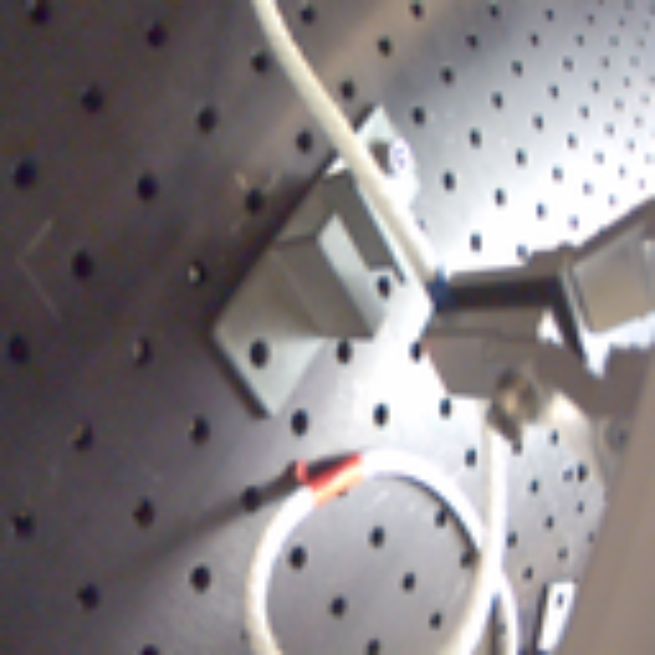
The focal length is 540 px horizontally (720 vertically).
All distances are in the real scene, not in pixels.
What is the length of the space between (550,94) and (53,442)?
0.873 feet

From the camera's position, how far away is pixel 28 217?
125mm

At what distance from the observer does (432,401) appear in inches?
8.43

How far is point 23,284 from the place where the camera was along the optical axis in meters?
0.12

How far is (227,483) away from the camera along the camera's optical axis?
0.16 meters

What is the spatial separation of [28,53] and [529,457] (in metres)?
0.25

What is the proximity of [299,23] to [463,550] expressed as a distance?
0.584ft

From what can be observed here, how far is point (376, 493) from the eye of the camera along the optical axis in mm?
198

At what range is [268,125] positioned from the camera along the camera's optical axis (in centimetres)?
16.8

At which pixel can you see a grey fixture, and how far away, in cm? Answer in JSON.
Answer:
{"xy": [314, 304], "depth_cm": 16.7}

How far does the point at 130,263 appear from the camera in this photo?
0.469 ft

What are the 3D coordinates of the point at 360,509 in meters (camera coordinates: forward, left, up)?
(0.194, -0.010, -0.049)

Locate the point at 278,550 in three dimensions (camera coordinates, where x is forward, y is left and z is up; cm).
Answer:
(17.3, 1.8, -5.5)

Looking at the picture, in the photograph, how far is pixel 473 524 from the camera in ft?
0.74

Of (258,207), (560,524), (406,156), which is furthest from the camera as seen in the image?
(560,524)

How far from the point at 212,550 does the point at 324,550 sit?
0.143 ft

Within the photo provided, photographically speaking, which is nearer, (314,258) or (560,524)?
(314,258)

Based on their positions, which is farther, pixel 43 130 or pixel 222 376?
pixel 222 376
